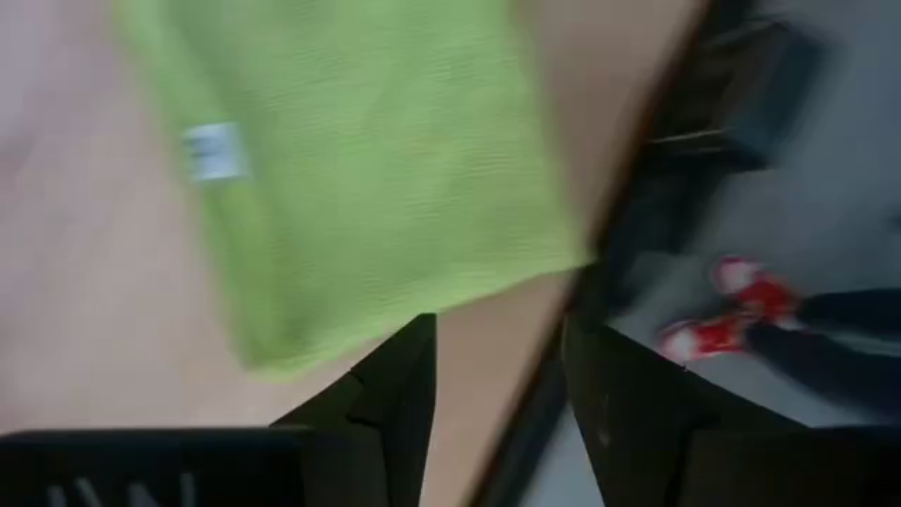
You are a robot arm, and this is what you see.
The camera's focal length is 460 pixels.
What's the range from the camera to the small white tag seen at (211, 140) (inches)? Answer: 7.4
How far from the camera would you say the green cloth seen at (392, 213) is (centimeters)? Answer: 19.8
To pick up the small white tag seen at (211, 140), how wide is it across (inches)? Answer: 0.8
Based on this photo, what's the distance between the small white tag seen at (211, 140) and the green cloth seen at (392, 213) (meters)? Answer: 0.080
